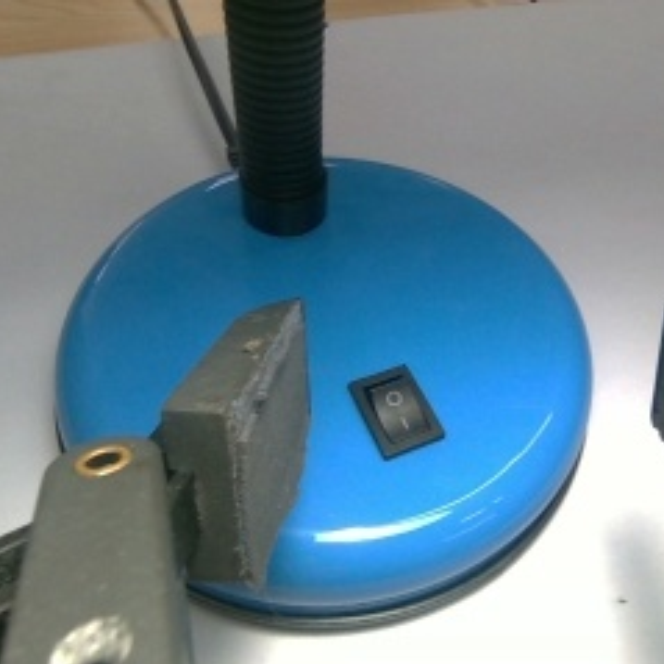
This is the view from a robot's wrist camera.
### Suppose the camera faces due south. Is the black rocker switch on the west or east side of the black ribbed gooseneck?
Options: west | east
west

### If the gripper ignored the item closer to the image's top edge, which of the black rocker switch or the black ribbed gooseneck would it pick?
Options: the black rocker switch | the black ribbed gooseneck
the black rocker switch

### Cutting a strip off one side of this photo to lose the black rocker switch but keep the black ribbed gooseneck, which side should I cut, left or right?
Options: right | left
right

